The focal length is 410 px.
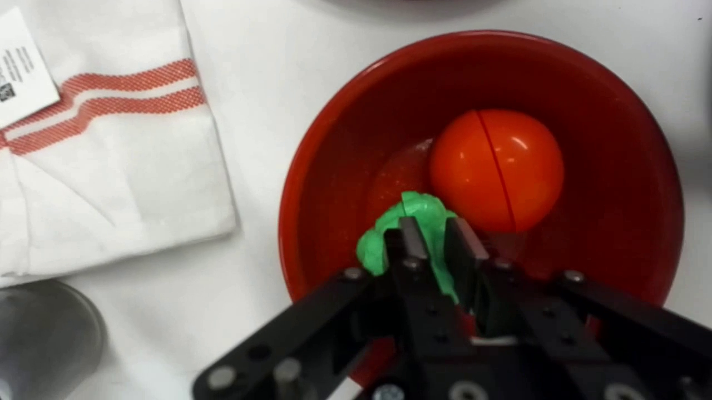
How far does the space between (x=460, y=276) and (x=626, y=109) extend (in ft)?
0.295

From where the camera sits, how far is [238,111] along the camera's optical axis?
0.222 metres

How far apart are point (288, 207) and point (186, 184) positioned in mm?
67

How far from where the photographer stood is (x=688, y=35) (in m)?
0.204

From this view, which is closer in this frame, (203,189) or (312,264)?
(312,264)

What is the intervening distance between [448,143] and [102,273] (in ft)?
0.694

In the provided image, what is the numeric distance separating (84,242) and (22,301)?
4.5 centimetres

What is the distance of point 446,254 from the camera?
6.51 inches

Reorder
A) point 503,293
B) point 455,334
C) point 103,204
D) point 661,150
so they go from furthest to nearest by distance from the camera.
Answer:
point 103,204 > point 661,150 > point 503,293 > point 455,334

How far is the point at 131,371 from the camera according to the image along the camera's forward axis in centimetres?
24.8

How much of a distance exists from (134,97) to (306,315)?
0.169m

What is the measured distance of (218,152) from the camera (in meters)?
0.220

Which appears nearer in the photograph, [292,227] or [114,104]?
[292,227]

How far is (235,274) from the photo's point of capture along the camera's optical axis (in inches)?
9.27

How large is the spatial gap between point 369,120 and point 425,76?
0.103 ft

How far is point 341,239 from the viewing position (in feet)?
0.694

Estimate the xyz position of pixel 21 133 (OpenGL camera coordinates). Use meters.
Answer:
(-0.180, 0.036, -0.220)

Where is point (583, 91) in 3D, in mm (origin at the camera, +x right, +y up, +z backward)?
(90, 43, -161)

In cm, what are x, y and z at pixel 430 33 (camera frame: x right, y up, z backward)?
(3.8, 8.7, -21.1)

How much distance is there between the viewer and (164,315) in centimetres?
24.2

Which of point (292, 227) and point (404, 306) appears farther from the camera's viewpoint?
point (292, 227)

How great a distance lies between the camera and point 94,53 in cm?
20.9

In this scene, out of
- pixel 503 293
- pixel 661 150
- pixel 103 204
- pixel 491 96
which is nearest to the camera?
pixel 503 293
